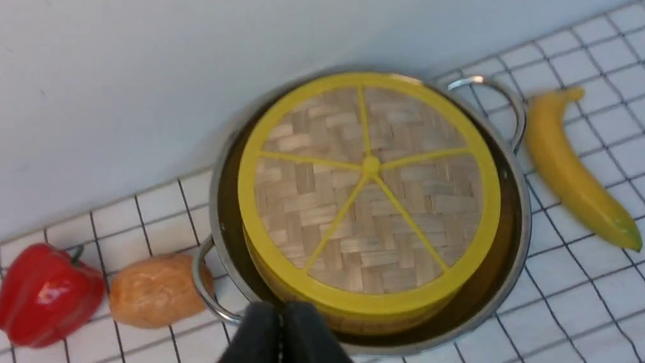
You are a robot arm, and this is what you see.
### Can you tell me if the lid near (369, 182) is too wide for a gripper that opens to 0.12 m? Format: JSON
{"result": true}

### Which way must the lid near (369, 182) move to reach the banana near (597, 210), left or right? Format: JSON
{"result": "right"}

